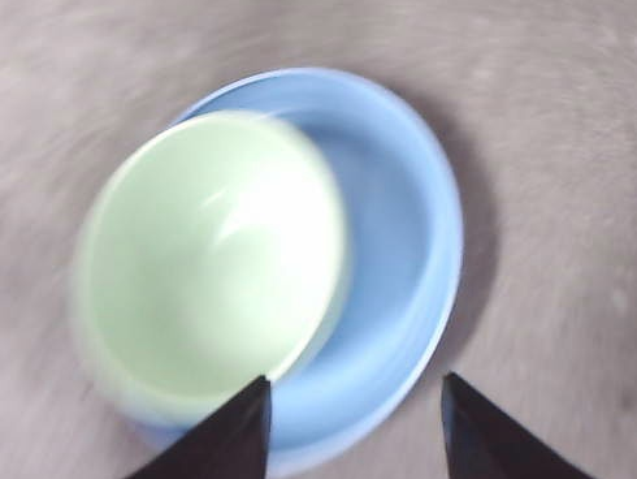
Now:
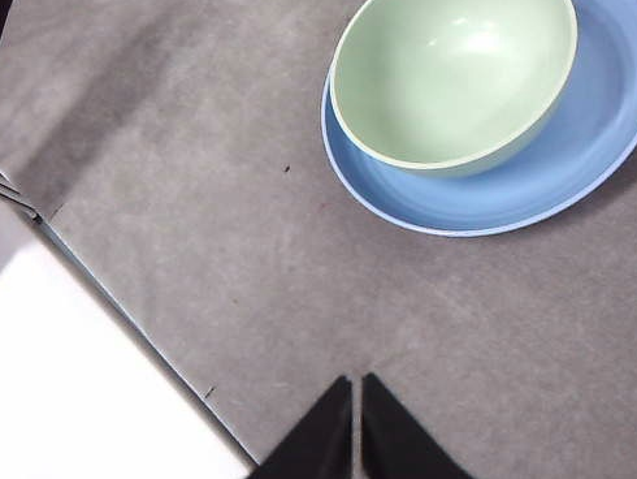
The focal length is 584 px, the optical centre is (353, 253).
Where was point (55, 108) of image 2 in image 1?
out of view
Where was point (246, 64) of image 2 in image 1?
[23, 263]
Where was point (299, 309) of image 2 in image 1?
out of view
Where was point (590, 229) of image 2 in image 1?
[433, 410]
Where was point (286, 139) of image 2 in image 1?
[81, 352]
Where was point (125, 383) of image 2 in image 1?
out of view
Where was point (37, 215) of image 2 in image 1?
out of view
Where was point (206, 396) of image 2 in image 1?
out of view
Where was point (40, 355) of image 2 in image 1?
out of view
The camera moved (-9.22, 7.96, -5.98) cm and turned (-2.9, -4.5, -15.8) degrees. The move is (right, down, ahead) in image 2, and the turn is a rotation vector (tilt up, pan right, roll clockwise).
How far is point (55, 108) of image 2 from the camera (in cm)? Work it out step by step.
Same point in image 1: out of view, so can't triangulate
Estimated depth ≈ 52.8 cm
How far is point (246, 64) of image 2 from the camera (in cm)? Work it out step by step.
Same point in image 1: (23, 263)
Lens distortion: small
Without the rotation = (23, 263) rotated by (2.9, 4.5, 15.8) degrees = (93, 153)
Disparity in x = 93 - 246 = -153 px
Pixels from centre = 93 - 353 = -260 px
Depth = (focal length * move right - pixels from centre * move ahead) / disparity = (584 * (-9.22) - (-260) * (-5.98)) / (-153) = (-5384.48 - 1554.8) / (-153) = -6939.28 / (-153) = 45.4 cm
